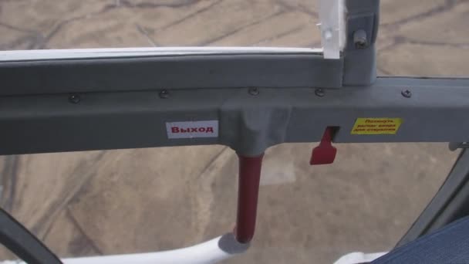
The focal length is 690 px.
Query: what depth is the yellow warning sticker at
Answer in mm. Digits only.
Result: 759
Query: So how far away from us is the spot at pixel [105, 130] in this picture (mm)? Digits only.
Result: 738
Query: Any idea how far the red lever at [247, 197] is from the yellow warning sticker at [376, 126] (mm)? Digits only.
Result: 203
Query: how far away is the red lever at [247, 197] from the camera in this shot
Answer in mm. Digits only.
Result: 877
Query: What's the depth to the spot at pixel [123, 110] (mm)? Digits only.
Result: 725
